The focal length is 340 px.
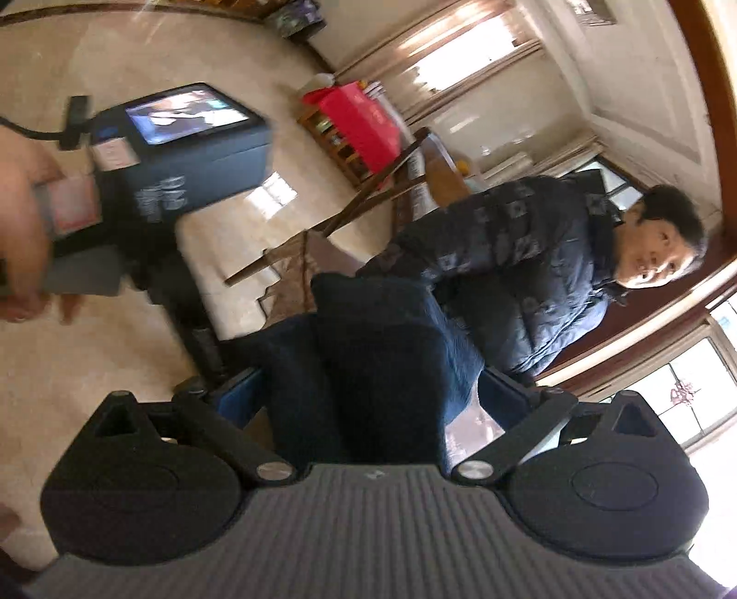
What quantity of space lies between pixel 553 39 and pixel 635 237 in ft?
16.477

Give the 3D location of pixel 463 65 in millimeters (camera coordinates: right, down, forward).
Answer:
(1233, -3185, 3916)

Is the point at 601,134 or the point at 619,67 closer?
the point at 619,67

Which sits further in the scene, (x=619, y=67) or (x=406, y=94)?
(x=406, y=94)

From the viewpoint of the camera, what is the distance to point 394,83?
4.129 metres

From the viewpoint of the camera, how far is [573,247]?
1.777 ft

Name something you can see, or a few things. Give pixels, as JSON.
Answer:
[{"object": "bunched dark navy knitted garment", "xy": [383, 369]}]

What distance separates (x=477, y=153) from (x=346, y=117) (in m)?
2.893

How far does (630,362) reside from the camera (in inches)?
93.79

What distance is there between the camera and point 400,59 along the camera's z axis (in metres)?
3.885

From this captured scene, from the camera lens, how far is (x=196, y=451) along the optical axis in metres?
0.057

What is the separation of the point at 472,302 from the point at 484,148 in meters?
4.818

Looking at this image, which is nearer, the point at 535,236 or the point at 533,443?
the point at 533,443

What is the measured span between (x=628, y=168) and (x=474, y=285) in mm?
4734

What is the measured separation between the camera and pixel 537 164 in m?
4.619

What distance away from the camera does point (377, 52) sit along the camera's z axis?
3827 mm

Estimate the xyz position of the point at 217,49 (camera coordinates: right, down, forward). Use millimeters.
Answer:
(-1281, -2006, 2072)

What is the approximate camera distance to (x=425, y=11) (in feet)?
11.329
